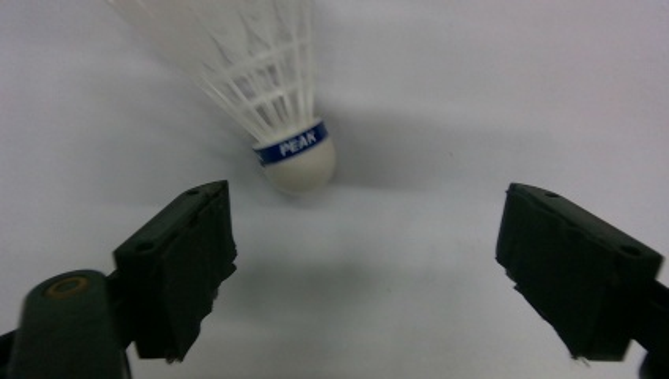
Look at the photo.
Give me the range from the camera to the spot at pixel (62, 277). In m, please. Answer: ~0.064 m.
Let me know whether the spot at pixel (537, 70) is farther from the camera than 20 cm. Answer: No.
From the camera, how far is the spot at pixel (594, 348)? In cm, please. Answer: ~6.8 cm.
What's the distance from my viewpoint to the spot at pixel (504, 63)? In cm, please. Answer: ~14.7 cm.
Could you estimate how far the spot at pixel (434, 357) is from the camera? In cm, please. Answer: ~14.4 cm.
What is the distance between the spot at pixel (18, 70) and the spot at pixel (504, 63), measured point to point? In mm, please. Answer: ~182 mm.
